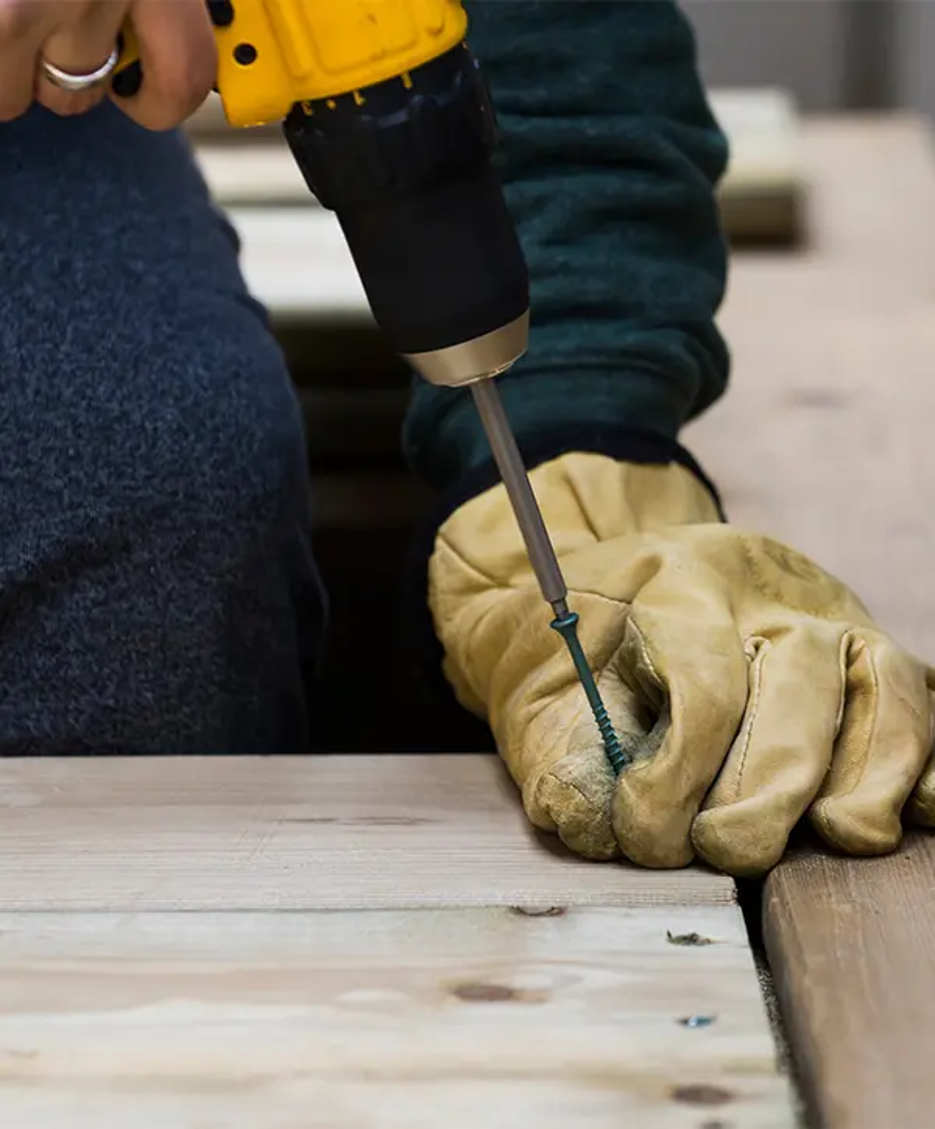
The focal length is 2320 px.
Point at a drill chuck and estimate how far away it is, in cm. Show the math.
Pixel: (424, 215)
Endpoints: (377, 84), (480, 377)
Apparent span = sqrt((480 - 377)^2 + (377 - 84)^2) = 311 px
Real span: about 9.6 cm
Depth = focal length * real span / apparent span = 2320 * 9.6 / 311 = 71.6 cm
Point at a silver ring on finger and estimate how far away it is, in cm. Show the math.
Pixel: (80, 80)
Endpoints: (49, 80), (112, 69)
Apparent span = sqrt((112 - 49)^2 + (80 - 69)^2) = 64 px
Real span: about 2.0 cm
Depth = focal length * real span / apparent span = 2320 * 2.0 / 64 = 72.5 cm
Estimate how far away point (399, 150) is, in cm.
70.8
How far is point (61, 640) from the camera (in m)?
0.839
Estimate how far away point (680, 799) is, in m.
0.707
